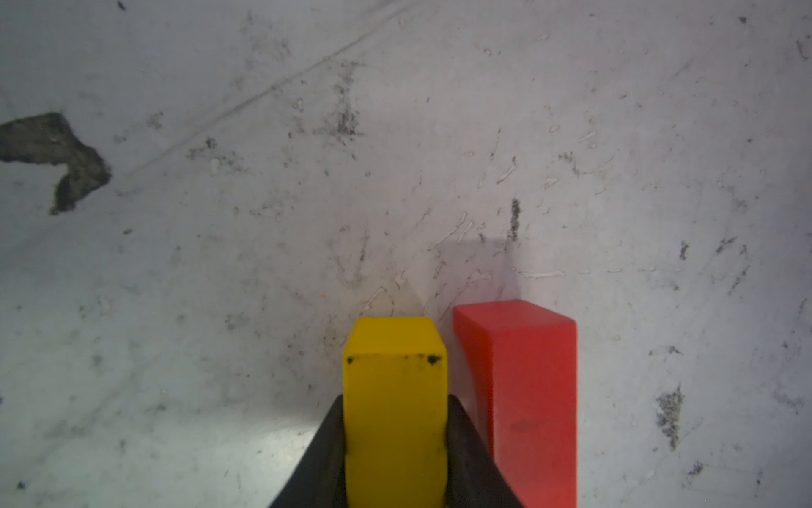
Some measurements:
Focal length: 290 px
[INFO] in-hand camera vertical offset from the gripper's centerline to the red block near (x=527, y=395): up 13 mm
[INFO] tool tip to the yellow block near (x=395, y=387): 26 mm
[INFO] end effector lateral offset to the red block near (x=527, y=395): right 39 mm
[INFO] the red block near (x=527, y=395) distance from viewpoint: 85 mm
